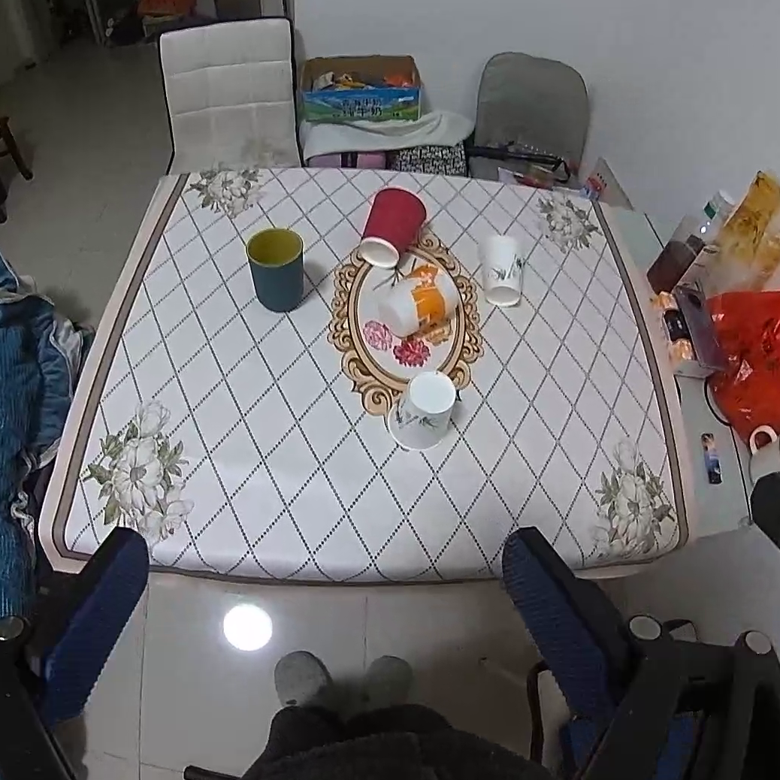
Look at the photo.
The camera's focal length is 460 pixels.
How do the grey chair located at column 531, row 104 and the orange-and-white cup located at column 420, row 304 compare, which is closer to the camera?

The orange-and-white cup

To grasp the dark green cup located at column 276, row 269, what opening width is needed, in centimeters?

7.0 centimeters

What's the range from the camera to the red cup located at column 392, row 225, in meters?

0.633 meters

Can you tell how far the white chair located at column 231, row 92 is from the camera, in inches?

45.7 inches

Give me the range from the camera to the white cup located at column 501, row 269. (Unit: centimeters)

61.1 centimeters

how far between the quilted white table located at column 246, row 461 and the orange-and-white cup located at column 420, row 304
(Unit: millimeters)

292 millimeters

